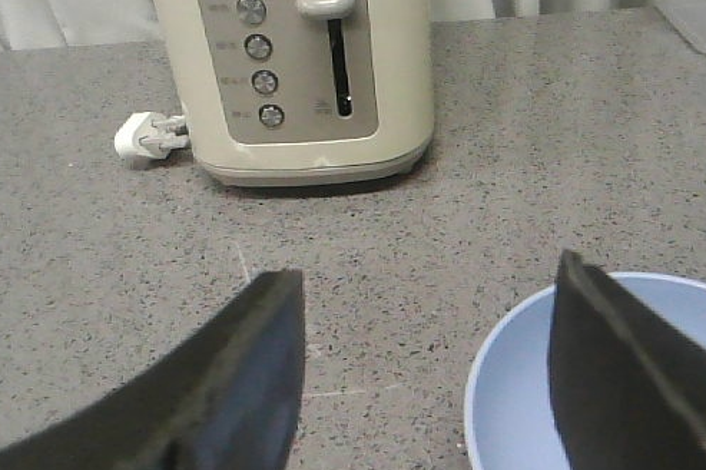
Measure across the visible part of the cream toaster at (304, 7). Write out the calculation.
Real size ≈ 13.9 cm
Edges: (158, 14), (427, 3)
Apparent size = √((427 - 158)² + (14 - 3)²) = 269 px
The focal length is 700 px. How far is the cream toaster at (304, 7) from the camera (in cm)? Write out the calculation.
Distance from the camera = focal length · real size / apparent size = 700 · 13.9 / 269 = 36.2 cm
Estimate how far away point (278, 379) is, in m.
0.100
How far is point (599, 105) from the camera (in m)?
0.501
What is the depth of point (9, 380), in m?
0.323
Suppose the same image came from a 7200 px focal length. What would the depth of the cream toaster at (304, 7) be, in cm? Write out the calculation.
Distance from the camera = focal length · real size / apparent size = 7200 · 13.9 / 269 = 372.0 cm
